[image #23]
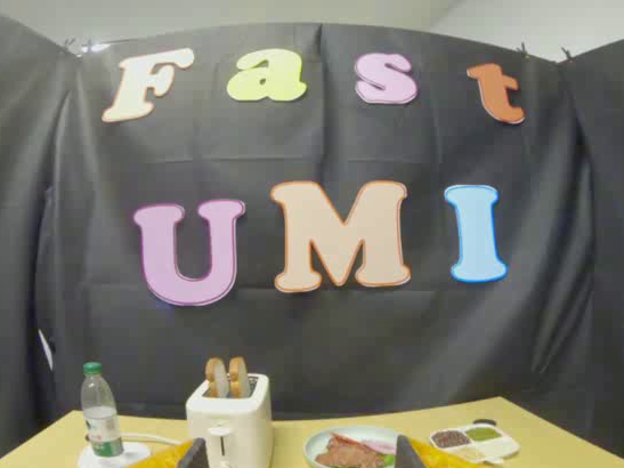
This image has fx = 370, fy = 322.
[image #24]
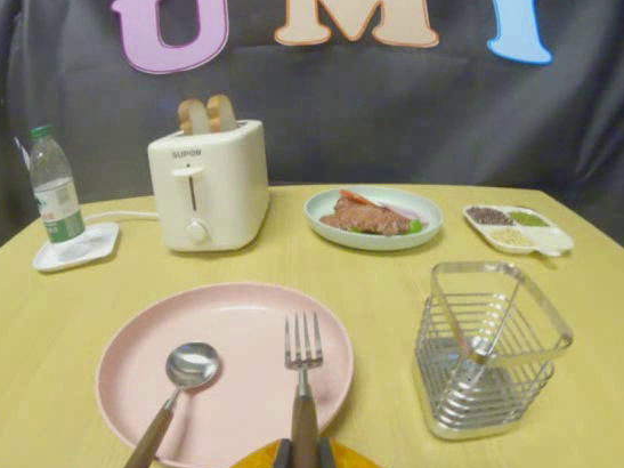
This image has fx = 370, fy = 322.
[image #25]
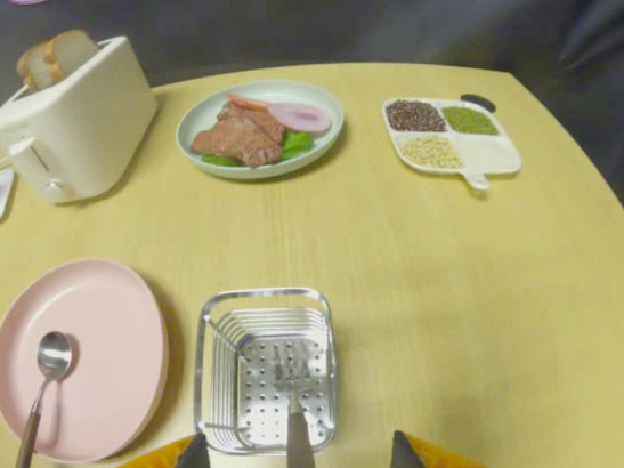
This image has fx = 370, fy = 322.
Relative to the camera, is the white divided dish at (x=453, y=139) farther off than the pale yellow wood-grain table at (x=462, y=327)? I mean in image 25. Yes.
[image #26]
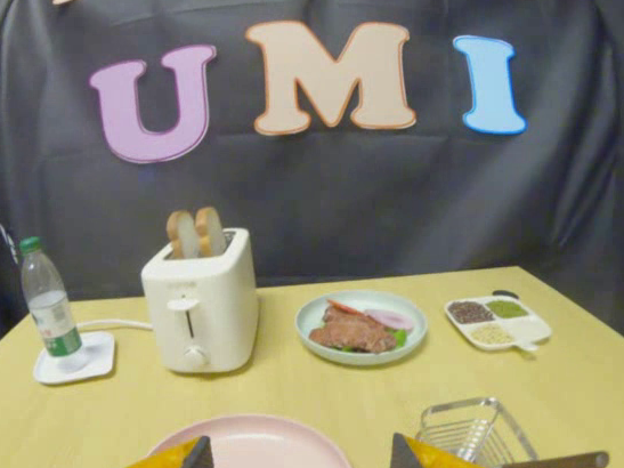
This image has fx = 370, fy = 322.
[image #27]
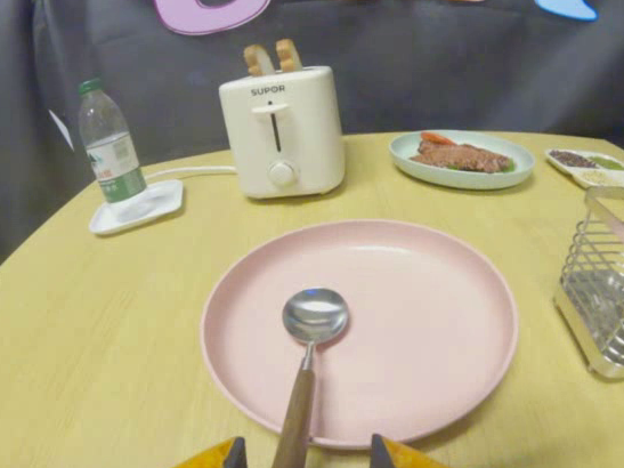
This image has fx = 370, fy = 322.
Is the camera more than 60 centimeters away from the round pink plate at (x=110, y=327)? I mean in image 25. No.
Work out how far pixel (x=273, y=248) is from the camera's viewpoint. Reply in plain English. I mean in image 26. The z-distance from the camera to pixel (x=273, y=248) is 83.5 centimeters.
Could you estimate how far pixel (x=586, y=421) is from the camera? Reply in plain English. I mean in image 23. The distance from the camera to pixel (x=586, y=421) is 77.7 centimeters.
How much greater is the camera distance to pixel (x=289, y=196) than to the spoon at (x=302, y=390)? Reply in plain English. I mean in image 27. The front-to-back separation from the spoon at (x=302, y=390) back to pixel (x=289, y=196) is 29.9 centimeters.
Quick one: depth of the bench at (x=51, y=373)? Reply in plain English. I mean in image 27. From the look of it, the bench at (x=51, y=373) is 23.1 centimeters from the camera.
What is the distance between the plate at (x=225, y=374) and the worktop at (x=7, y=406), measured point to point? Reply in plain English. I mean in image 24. In the real scene, the plate at (x=225, y=374) and the worktop at (x=7, y=406) are separated by 22.1 centimeters, point to point.
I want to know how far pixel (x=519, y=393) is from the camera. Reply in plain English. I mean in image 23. From the look of it, pixel (x=519, y=393) is 87.9 centimeters from the camera.
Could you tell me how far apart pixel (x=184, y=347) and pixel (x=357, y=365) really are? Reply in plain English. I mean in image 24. Measured in 3D, the distance from pixel (x=184, y=347) to pixel (x=357, y=365) is 14.8 centimeters.
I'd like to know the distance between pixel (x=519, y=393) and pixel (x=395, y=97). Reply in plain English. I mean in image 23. The direct distance between pixel (x=519, y=393) and pixel (x=395, y=97) works out to 107.5 centimeters.
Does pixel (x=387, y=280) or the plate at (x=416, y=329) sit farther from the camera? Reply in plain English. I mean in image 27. Comparing the plate at (x=416, y=329) and pixel (x=387, y=280), the more distant object is pixel (x=387, y=280).
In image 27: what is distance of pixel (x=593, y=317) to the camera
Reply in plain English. The depth of pixel (x=593, y=317) is 18.3 centimeters.
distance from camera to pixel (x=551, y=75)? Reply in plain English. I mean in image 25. The depth of pixel (x=551, y=75) is 60.6 centimeters.
